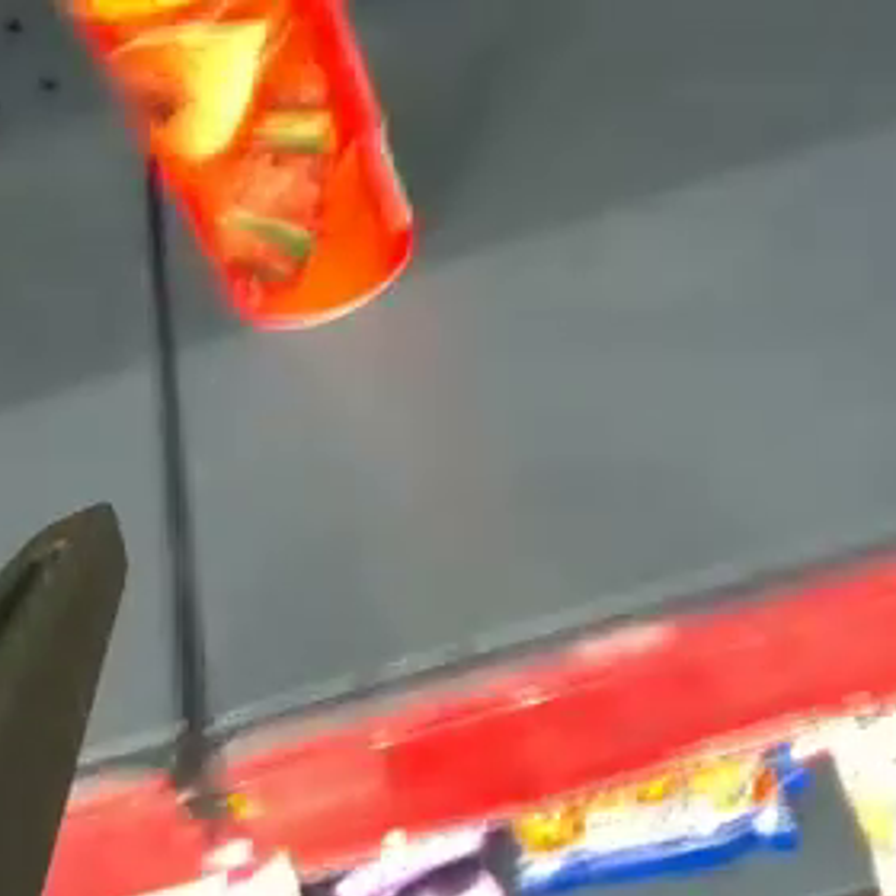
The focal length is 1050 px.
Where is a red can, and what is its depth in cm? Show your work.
Position in the image: (251, 145)
Edge pixels: (164, 180), (365, 67)
Size in pixels = sqrt((365 - 164)^2 + (180 - 67)^2) = 231 px
True size ≈ 6.5 cm
Distance = focal length * true size / size in pixels = 1050 * 6.5 / 231 = 29.5 cm
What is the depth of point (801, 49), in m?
0.360
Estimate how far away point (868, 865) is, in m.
0.603
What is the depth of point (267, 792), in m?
0.272
